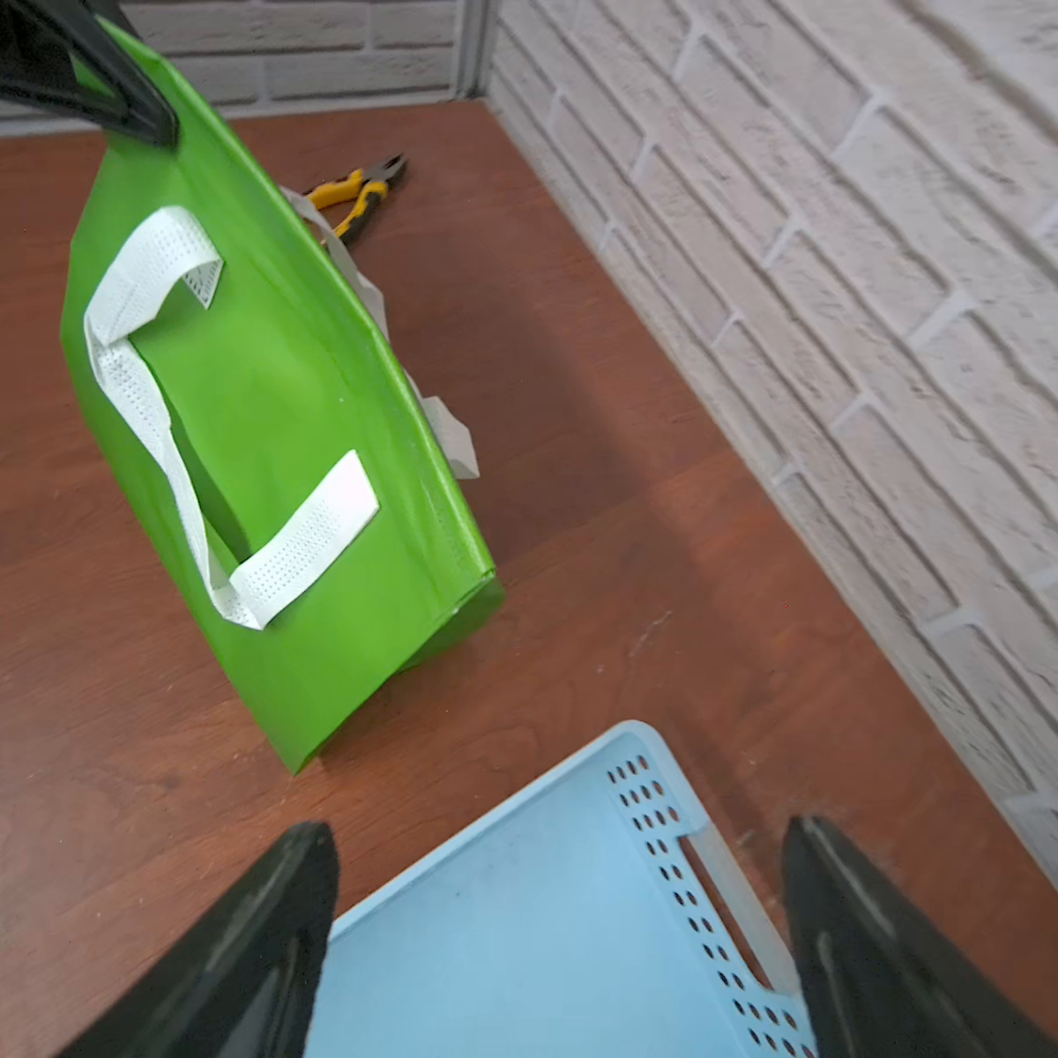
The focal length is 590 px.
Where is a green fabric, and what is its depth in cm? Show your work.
Pixel: (276, 372)
Edge pixels: (105, 156), (398, 669)
Size in the image = sqrt((398 - 105)**2 + (669 - 156)**2) = 591 px
Real size ~ 24.5 cm
Depth = focal length * real size / size in the image = 590 * 24.5 / 591 = 24.5 cm
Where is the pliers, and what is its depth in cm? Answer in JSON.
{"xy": [370, 182], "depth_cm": 57.5}
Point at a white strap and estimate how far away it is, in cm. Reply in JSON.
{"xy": [164, 255], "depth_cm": 24.2}
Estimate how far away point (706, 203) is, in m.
0.530
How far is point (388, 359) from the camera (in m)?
0.205
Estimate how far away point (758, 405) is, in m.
0.557
